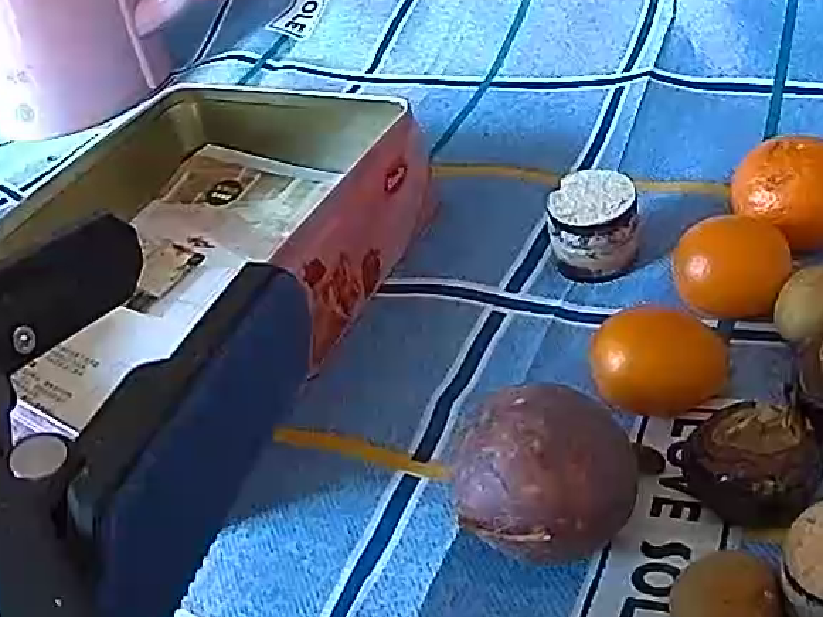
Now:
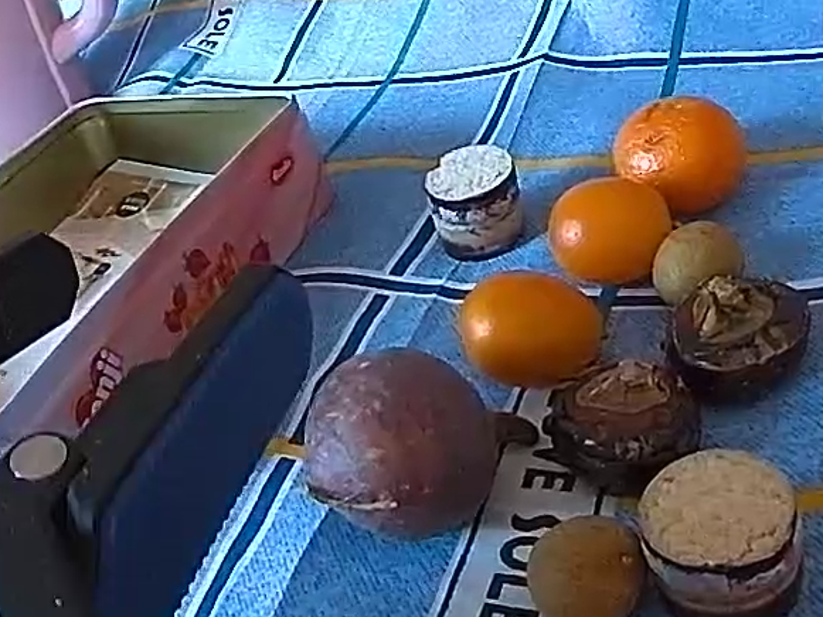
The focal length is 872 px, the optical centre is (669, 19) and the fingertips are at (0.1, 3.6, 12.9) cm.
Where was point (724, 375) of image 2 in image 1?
out of view
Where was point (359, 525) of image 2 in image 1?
[494, 548]
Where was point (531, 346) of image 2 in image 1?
[662, 379]
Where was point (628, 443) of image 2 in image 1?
[764, 482]
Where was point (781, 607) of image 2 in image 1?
out of view
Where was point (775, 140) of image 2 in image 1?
out of view
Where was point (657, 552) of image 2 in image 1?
[802, 589]
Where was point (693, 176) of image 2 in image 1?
[813, 218]
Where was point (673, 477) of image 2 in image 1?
[816, 519]
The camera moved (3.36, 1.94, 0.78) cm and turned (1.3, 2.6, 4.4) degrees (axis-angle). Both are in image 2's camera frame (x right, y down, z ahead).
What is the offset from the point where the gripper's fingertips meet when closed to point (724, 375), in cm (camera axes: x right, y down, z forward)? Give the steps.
Same point in image 1: out of view, so can't triangulate
Estimated depth ≈ 20.9 cm
Right of the camera ≈ 1.4 cm
Down from the camera ≈ 9.1 cm
From the fingertips = (right, down, depth) - fingertips = (1.4, 9.1, 20.9) - (0.1, 3.6, 12.9) = (1.3, 5.5, 8.0) cm
If I closed now, would that point be between the fingertips? no
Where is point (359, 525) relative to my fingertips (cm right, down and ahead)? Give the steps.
Same point in image 1: (494, 548)
Lens distortion: too large to triangulate
Estimated depth ≈ 16.8 cm
Right of the camera ≈ -7.2 cm
Down from the camera ≈ 11.7 cm
From the fingertips = (right, down, depth) - fingertips = (-7.2, 11.7, 16.8) - (0.1, 3.6, 12.9) = (-7.3, 8.1, 3.9) cm
If I closed now, would that point be between the fingertips? no
